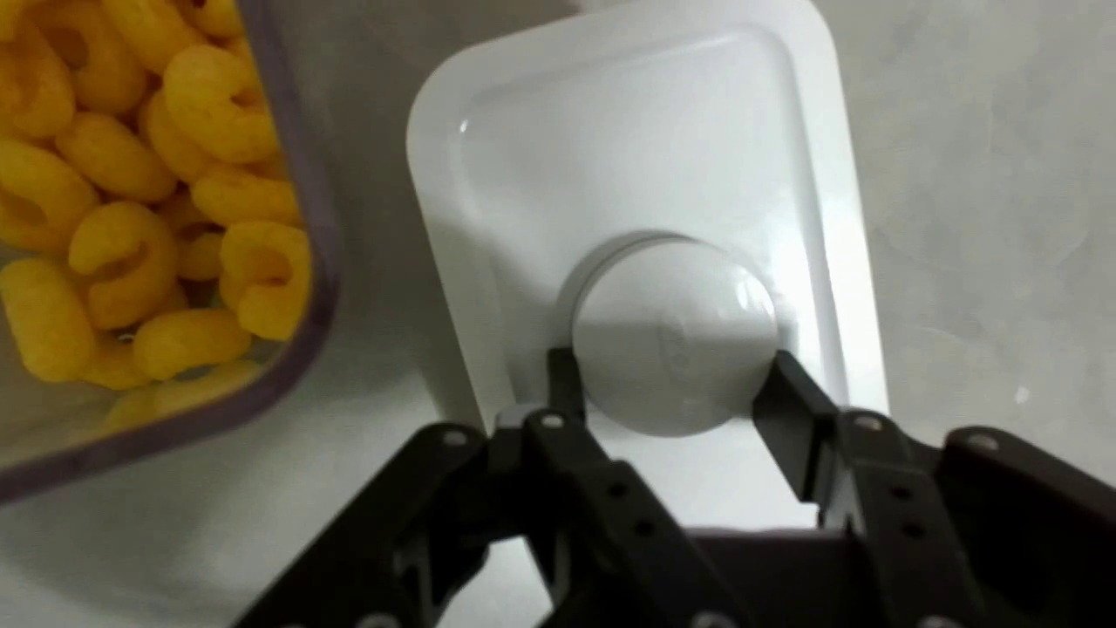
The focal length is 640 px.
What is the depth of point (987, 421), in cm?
29.4
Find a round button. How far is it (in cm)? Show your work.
Position in the image: (676, 330)
Edges: (580, 301), (766, 375)
Size in pixels = sqrt((766 - 580)^2 + (375 - 301)^2) = 200 px
Real size: about 5.0 cm
Depth = focal length * real size / size in pixels = 640 * 5.0 / 200 = 16.0 cm
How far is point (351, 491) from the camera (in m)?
0.23
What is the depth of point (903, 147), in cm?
27.9
